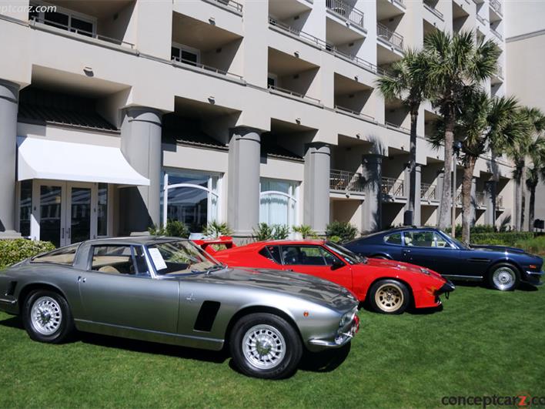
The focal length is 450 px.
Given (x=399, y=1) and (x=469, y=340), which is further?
(x=399, y=1)

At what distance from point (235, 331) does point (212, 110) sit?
44.7ft

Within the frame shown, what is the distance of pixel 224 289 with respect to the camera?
514 centimetres

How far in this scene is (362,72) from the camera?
23491 millimetres

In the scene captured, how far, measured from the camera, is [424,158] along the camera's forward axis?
28.7 m

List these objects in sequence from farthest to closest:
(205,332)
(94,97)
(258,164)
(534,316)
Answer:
(258,164) > (94,97) > (534,316) > (205,332)

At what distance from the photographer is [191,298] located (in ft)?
16.9

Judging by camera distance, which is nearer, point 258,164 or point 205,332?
point 205,332

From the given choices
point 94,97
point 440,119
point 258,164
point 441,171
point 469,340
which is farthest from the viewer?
point 441,171

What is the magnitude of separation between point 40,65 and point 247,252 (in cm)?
868

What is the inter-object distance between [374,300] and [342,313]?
10.9ft

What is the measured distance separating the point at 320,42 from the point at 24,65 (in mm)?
13623

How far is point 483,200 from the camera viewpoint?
133 feet

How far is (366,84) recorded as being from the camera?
23.7 meters

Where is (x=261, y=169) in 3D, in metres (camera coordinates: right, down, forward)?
(-0.48, -1.49, 19.20)

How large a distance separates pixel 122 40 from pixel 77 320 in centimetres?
1185

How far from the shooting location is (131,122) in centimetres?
1438

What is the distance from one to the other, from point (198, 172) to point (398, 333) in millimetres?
11694

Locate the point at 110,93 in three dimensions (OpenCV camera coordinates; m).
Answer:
(-5.41, -3.70, 14.82)

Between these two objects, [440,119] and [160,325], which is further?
[440,119]

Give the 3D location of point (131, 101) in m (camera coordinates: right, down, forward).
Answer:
(-4.50, -3.28, 14.14)

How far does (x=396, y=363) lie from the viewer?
550cm

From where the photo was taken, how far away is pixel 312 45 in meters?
20.6
